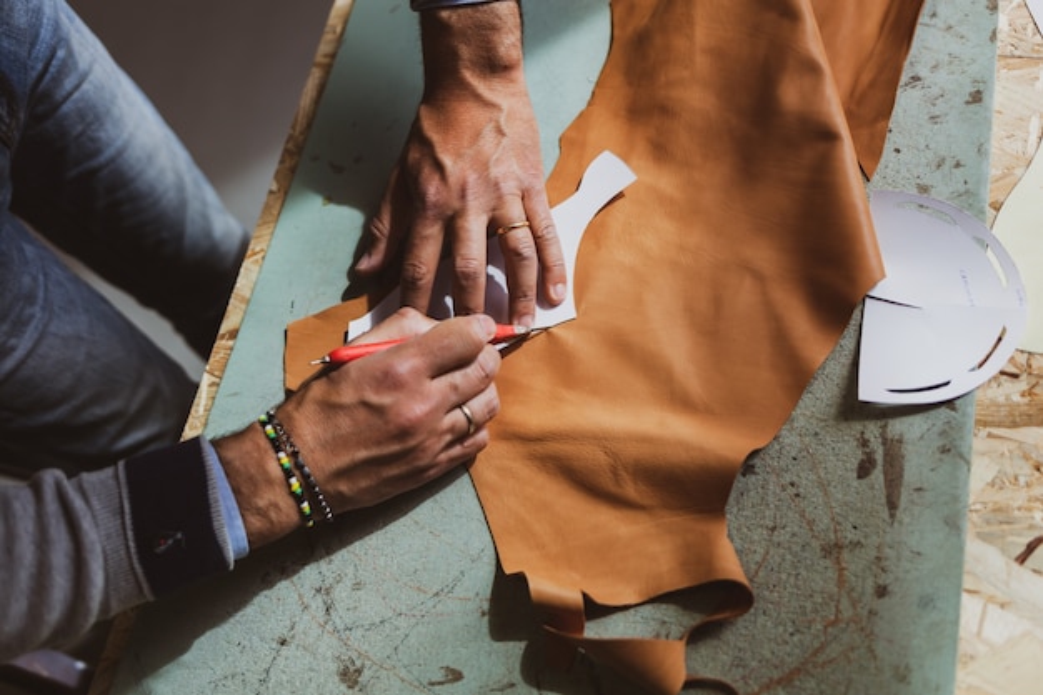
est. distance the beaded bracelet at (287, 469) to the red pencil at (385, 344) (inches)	3.6
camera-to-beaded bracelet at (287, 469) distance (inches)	24.4
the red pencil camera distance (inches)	25.6
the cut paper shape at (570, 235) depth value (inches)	27.4
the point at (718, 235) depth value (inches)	26.6
